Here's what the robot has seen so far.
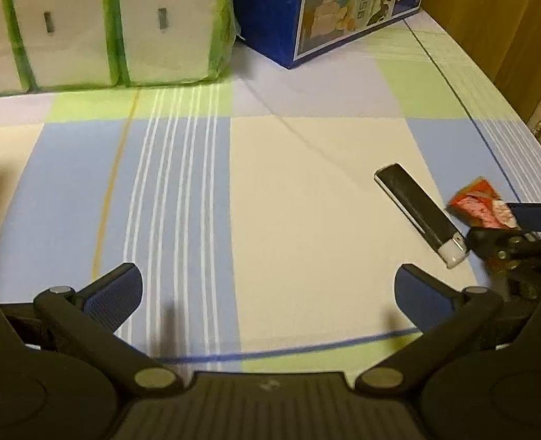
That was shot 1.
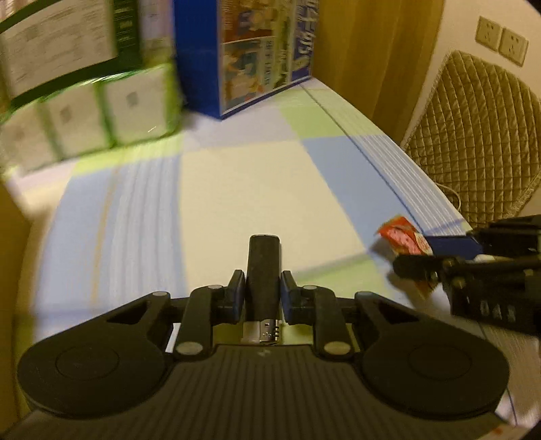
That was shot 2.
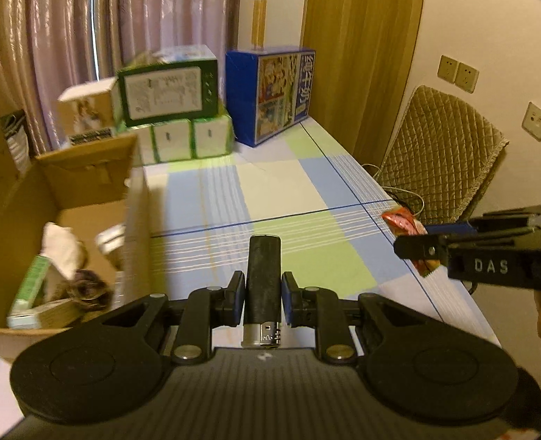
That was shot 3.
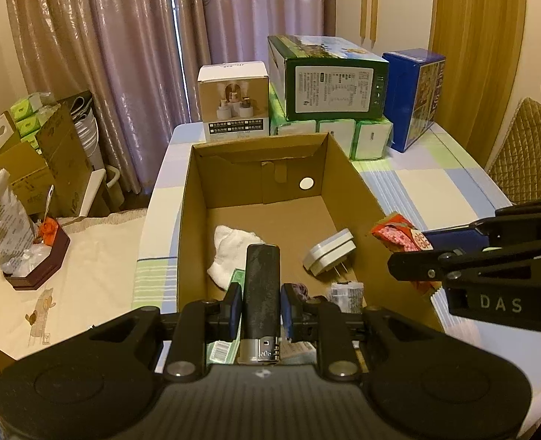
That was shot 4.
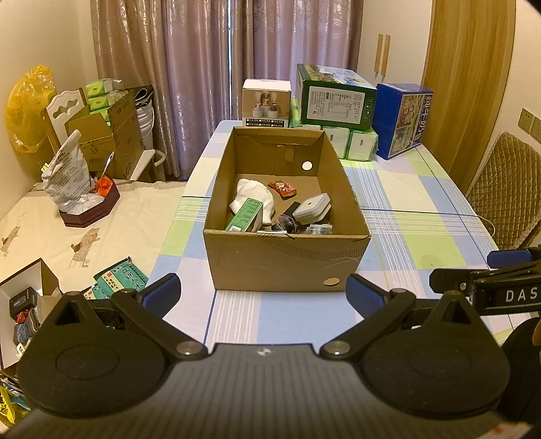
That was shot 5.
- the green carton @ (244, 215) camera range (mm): 421
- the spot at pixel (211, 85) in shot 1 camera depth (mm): 301
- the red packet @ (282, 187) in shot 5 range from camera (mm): 566
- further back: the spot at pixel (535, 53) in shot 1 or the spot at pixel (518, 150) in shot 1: spot at pixel (535, 53) in shot 1
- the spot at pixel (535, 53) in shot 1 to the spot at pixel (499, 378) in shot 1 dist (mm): 842
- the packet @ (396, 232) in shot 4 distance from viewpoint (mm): 175
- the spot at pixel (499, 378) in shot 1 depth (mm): 56
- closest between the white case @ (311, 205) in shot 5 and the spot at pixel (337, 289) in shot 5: spot at pixel (337, 289) in shot 5
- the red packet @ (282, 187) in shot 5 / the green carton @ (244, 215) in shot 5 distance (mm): 174
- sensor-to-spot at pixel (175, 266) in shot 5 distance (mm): 414
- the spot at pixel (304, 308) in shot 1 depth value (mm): 201
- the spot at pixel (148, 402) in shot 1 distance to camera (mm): 57
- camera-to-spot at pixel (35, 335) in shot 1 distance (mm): 85
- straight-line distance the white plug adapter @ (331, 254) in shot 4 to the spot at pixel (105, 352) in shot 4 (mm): 305
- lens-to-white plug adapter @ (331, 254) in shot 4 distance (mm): 338
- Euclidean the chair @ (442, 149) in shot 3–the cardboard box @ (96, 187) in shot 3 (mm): 990
